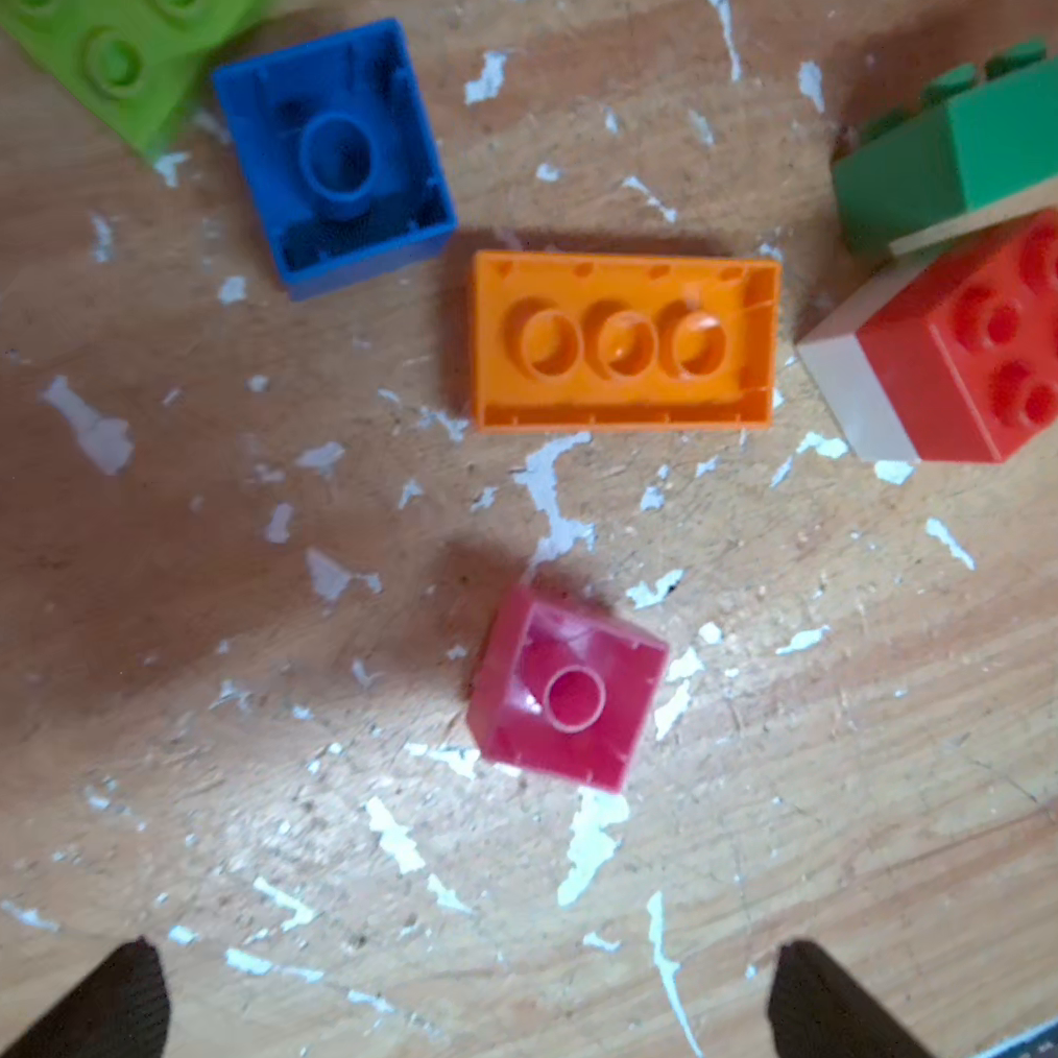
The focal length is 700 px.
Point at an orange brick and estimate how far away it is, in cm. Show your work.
Position in the image: (609, 341)
Opposite edges: (472, 340), (775, 348)
Apparent span = sqrt((775 - 472)^2 + (348 - 340)^2) = 303 px
Actual span: about 6.4 cm
Distance = focal length * actual span / apparent span = 700 * 6.4 / 303 = 14.8 cm
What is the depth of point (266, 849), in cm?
15.8
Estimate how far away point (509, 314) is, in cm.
13.9
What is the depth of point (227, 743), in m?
0.15
